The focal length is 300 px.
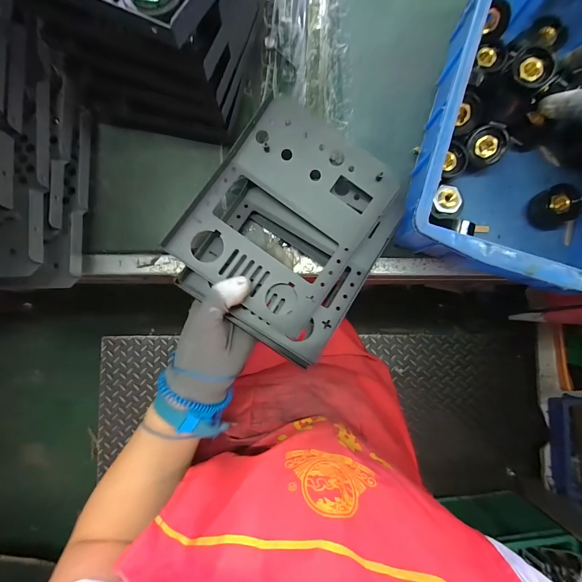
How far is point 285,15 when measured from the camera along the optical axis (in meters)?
0.337

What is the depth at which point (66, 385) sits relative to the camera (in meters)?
1.140

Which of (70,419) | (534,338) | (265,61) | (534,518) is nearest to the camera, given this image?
(265,61)

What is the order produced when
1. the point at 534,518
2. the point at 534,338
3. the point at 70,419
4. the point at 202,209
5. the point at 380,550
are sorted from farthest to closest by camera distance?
the point at 70,419 > the point at 534,338 > the point at 534,518 > the point at 202,209 > the point at 380,550

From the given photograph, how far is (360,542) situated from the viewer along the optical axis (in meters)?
0.212

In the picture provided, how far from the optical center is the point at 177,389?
268mm

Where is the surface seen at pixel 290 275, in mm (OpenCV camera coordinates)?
(0, -15, 286)

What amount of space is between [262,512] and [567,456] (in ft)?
3.795

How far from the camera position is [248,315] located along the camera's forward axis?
11.17 inches

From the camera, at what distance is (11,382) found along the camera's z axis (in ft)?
3.599

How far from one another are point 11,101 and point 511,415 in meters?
1.383

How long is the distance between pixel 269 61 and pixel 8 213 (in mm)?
299

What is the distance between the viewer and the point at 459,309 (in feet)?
3.415

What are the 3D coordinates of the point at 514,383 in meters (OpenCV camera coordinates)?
(0.760, 0.314, 1.009)

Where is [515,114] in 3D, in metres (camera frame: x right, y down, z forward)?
(0.217, -0.171, 0.287)

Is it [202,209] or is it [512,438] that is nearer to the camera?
[202,209]

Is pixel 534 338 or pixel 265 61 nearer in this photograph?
pixel 265 61

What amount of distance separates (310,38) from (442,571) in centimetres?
50.4

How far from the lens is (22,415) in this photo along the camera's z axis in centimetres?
111.1

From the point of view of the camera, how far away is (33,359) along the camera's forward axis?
109.7cm

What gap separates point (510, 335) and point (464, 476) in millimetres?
523

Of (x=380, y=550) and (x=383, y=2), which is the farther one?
(x=383, y=2)

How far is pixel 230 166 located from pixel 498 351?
1.121 meters
